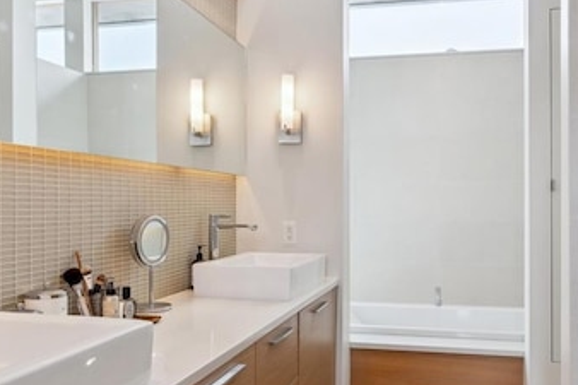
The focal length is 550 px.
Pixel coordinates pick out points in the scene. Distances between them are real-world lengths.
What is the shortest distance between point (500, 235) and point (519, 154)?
0.55 metres

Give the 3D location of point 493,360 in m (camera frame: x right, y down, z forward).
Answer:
(1.01, 0.83, 2.60)

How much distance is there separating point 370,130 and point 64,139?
8.37 ft

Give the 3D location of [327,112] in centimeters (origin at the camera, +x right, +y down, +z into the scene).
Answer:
(20, -40, 270)

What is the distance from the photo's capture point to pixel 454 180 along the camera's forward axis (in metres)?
3.65

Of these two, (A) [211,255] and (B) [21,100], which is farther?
(A) [211,255]

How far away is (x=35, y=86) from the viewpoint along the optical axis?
149cm

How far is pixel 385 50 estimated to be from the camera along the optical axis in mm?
3814

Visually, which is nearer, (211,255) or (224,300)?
(224,300)

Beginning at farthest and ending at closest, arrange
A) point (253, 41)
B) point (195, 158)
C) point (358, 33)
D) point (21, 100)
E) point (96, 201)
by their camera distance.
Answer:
point (358, 33) > point (253, 41) > point (195, 158) > point (96, 201) > point (21, 100)

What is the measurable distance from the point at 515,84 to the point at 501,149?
17.4 inches

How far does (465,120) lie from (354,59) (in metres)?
0.90

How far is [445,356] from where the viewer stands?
8.67 ft

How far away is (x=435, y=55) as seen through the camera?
3.66 meters

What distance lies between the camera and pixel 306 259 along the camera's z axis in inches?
101

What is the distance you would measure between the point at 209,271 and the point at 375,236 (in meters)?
1.88

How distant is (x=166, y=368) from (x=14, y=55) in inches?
33.4

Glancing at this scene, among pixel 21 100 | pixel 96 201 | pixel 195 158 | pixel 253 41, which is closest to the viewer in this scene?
pixel 21 100

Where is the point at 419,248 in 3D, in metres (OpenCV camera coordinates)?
(0.92, 0.39, 3.71)

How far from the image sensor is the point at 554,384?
7.94 feet

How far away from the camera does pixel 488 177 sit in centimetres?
358

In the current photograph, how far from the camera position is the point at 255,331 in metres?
1.56

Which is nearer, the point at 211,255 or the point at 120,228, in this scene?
the point at 120,228
